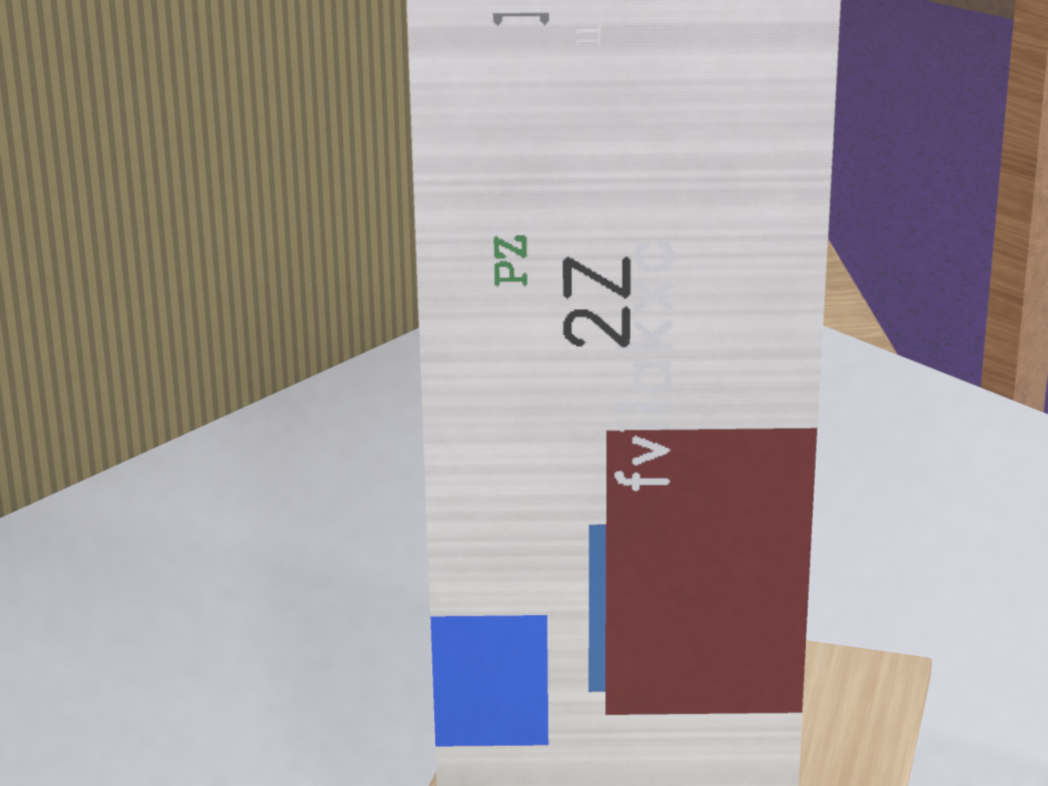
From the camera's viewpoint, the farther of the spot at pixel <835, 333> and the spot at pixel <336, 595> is the spot at pixel <835, 333>.
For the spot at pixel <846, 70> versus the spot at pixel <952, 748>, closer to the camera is the spot at pixel <952, 748>.
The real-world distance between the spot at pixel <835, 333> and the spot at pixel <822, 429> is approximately 0.4 feet.
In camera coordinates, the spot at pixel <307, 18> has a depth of 4.1 feet.
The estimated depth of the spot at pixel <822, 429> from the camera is 4.3 feet.
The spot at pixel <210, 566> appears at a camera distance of 3.9 feet.
